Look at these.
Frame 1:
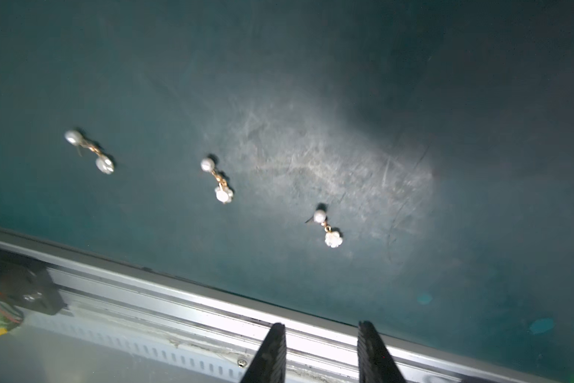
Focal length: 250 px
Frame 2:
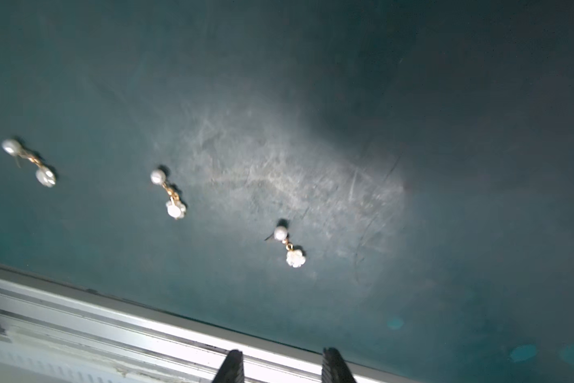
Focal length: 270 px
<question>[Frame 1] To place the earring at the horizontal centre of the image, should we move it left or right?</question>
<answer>right</answer>
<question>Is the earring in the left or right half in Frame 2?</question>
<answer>left</answer>
